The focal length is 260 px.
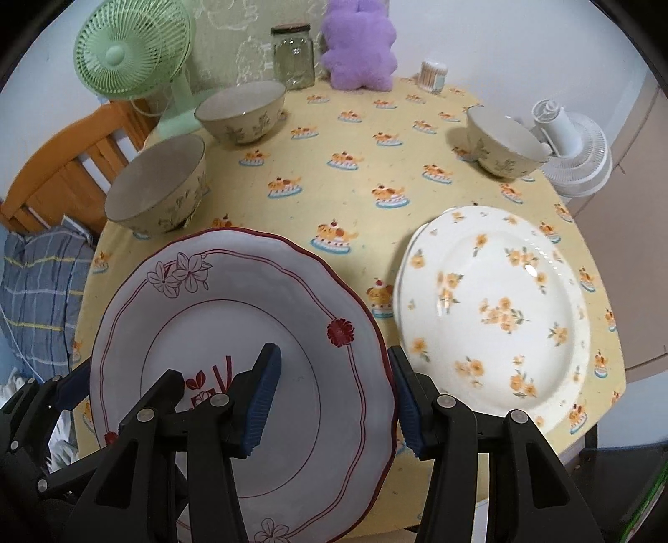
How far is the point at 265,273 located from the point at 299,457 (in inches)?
3.65

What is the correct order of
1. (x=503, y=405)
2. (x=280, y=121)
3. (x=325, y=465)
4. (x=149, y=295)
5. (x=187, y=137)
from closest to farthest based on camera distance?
(x=325, y=465), (x=149, y=295), (x=503, y=405), (x=187, y=137), (x=280, y=121)

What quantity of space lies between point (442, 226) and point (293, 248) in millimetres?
137

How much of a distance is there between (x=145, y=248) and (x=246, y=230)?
21.0 centimetres

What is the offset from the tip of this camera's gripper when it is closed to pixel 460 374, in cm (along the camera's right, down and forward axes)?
(9.1, 2.6, 3.1)

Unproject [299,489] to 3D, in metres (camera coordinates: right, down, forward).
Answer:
(-0.015, 0.097, 0.094)

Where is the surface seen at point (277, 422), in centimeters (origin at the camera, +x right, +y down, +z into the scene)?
(-2.7, 6.8, 11.5)

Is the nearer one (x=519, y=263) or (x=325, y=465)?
(x=325, y=465)

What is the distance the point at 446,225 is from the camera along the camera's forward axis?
0.194 m

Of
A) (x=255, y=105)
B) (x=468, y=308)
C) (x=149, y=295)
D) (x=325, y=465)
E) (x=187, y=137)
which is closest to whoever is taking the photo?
(x=325, y=465)

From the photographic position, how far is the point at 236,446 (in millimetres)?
59

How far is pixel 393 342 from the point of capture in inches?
7.77

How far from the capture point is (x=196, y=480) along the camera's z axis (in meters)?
0.042

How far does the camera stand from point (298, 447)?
0.108 metres

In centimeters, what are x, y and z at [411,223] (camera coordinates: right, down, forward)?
(8.0, -6.4, 24.6)

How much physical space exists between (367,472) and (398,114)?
1.473 feet

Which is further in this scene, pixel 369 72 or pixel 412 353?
pixel 369 72

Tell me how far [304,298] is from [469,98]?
2.016 ft

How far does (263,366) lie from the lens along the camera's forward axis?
0.097 metres

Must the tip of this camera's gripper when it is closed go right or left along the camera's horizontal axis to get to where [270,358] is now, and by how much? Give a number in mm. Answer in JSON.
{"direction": "left", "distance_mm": 27}

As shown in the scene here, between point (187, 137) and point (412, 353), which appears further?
point (187, 137)

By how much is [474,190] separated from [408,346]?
0.233 meters

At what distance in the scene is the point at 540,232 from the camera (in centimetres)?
19.5

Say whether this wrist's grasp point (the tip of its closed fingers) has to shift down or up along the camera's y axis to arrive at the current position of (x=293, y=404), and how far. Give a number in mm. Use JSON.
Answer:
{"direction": "down", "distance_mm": 22}

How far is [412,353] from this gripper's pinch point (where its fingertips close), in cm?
5.7

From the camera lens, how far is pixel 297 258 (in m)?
0.116

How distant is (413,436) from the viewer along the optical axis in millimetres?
70
